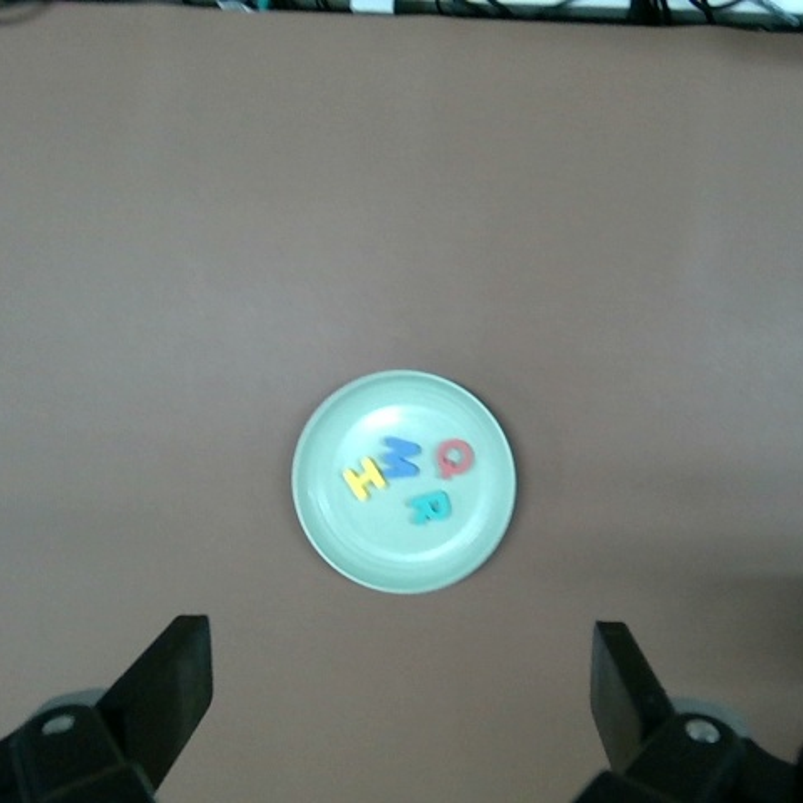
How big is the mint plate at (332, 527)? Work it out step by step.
Actual size ≈ 20.2 cm
Edge pixels: (291, 481), (516, 481)
Size in the image = 516 - 291 = 225 px
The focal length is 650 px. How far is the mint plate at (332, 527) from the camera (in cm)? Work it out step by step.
Depth = focal length · actual size / size in the image = 650 · 20.2 / 225 = 58.4 cm
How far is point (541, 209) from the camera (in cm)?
59.7
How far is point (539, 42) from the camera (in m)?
0.595
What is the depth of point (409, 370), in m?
0.605
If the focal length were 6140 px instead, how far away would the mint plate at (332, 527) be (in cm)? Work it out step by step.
Depth = focal length · actual size / size in the image = 6140 · 20.2 / 225 = 551.2 cm
